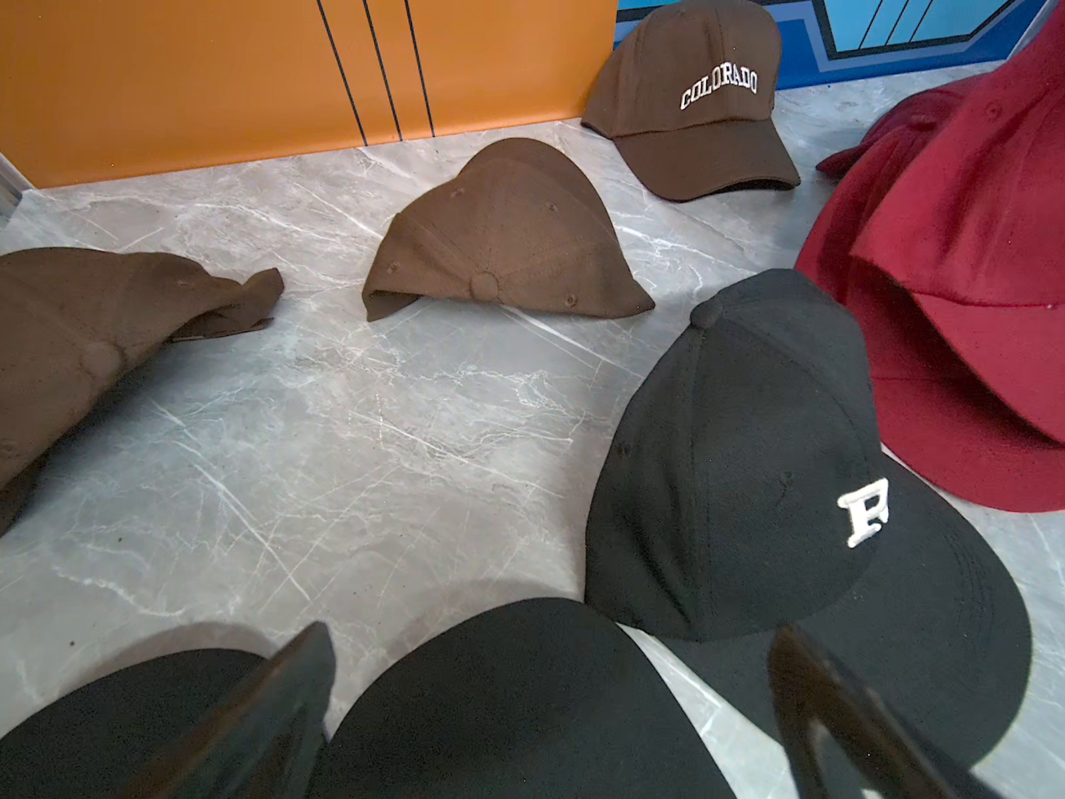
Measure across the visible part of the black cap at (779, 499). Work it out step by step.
Actual size ≈ 22.2 cm
Opposite edges: (634, 395), (1026, 678)
Apparent size = √((1026 − 634)² + (678 − 395)²) = 483 px
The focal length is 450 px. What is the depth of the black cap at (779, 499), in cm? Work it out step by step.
Distance = focal length × actual size ÷ apparent size = 450 × 22.2 ÷ 483 = 20.7 cm
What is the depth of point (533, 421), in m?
0.297
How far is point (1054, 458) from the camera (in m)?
0.245
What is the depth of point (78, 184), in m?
0.446
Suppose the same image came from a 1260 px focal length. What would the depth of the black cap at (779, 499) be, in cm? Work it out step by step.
Distance = focal length × actual size ÷ apparent size = 1260 × 22.2 ÷ 483 = 57.9 cm
